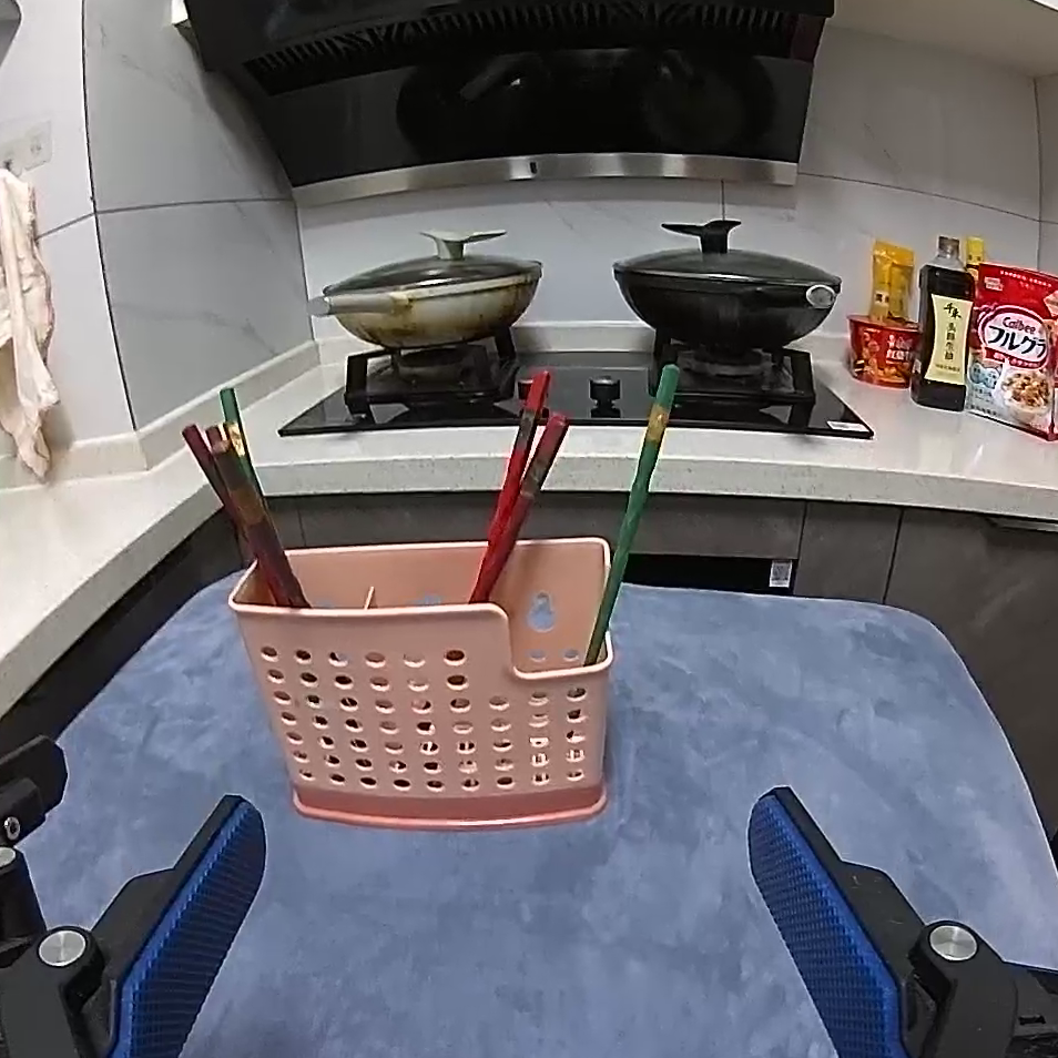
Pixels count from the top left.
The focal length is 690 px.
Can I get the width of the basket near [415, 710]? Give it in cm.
about 17.6 centimetres
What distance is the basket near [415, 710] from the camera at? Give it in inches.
about 13.2 inches
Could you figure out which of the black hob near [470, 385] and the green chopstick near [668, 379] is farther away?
the black hob
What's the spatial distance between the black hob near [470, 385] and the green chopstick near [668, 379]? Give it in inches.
about 26.6 inches
